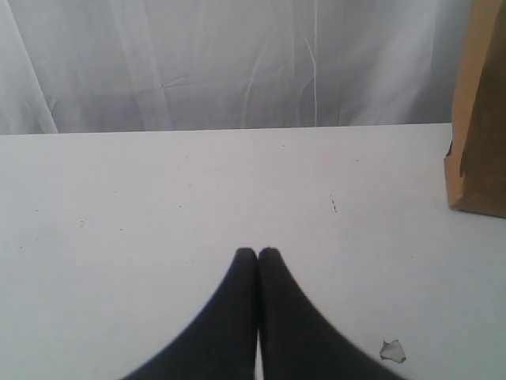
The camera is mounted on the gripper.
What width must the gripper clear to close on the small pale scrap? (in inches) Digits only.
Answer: 0.8
